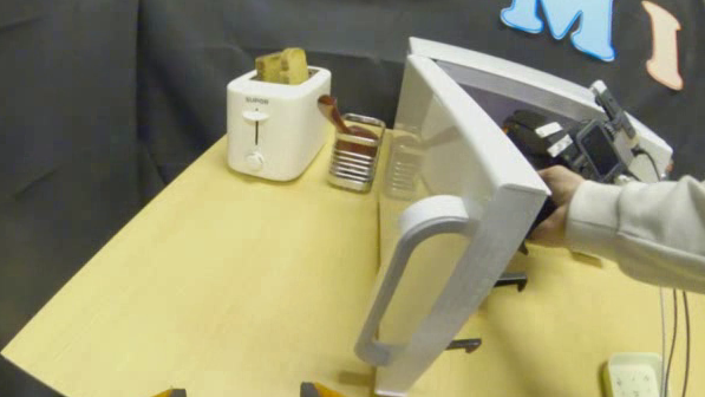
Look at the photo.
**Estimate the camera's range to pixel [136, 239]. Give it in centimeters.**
42.2

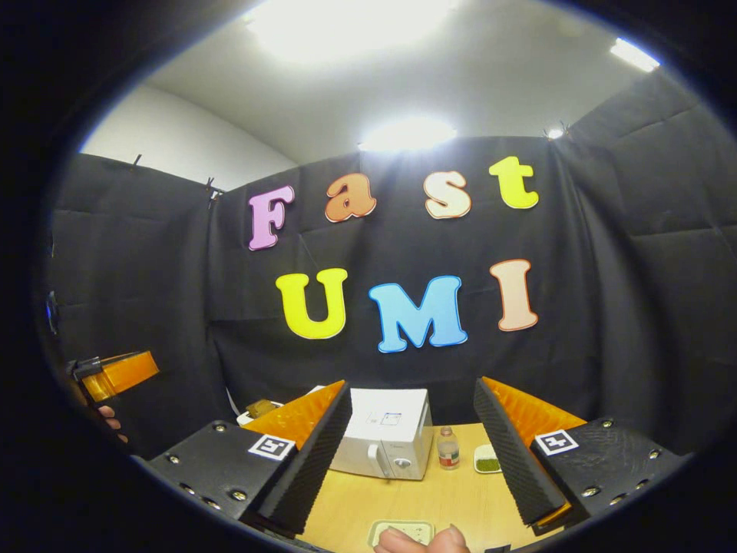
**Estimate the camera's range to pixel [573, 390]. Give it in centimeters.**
56.5

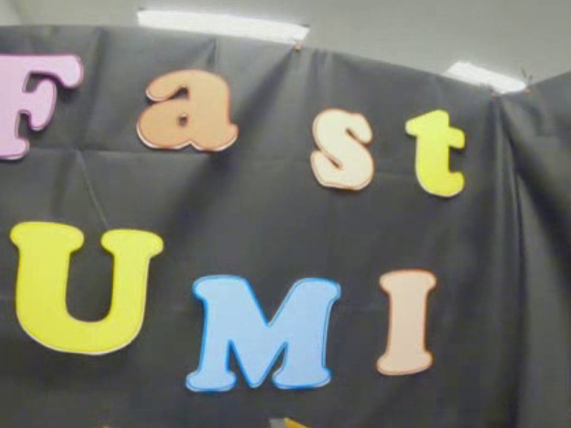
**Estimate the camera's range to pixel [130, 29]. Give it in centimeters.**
110.8

